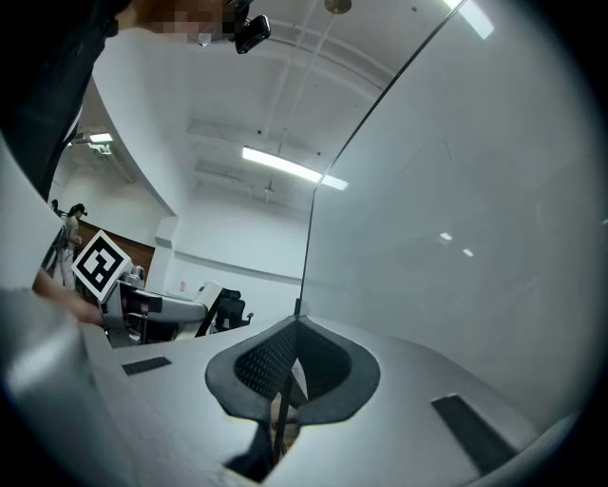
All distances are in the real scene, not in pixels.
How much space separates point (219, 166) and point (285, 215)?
1.85 meters

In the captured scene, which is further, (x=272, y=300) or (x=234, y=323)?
(x=272, y=300)

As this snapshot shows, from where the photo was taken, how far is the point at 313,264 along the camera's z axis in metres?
0.56

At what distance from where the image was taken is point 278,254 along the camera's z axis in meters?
3.09

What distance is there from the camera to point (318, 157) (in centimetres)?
245.8

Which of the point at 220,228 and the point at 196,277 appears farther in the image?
the point at 220,228

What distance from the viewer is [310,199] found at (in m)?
3.33

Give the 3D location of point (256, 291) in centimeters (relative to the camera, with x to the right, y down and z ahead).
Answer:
(-94.3, 99.7, 276.6)

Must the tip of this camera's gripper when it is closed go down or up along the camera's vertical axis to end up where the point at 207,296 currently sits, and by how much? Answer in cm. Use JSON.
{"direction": "down", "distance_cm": 2.7}

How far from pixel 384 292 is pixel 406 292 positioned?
1.66 inches

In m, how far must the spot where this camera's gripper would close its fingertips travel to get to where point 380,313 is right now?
0.18

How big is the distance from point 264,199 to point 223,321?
2.62m

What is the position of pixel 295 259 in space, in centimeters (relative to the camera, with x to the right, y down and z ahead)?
(-16.4, 37.1, 318.8)

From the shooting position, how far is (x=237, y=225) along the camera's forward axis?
2.94 m

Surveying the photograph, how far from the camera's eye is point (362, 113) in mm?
1624

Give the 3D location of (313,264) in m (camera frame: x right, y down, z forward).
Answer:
(0.042, 0.087, 0.554)

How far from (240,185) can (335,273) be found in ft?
10.46

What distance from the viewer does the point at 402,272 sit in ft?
0.62

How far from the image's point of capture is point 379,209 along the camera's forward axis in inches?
10.59

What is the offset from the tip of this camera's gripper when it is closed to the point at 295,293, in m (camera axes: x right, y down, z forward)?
(-0.152, 1.048, 2.899)

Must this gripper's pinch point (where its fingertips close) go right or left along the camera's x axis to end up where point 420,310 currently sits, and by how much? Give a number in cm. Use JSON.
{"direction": "right", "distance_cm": 15.8}

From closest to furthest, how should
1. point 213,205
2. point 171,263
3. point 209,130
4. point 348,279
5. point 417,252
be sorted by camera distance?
point 417,252, point 348,279, point 209,130, point 171,263, point 213,205

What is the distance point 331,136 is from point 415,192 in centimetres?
253.0

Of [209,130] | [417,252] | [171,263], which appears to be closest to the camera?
[417,252]

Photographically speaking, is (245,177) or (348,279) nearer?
(348,279)

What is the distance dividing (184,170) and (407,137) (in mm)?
3382

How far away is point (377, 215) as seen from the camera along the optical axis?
0.895 ft
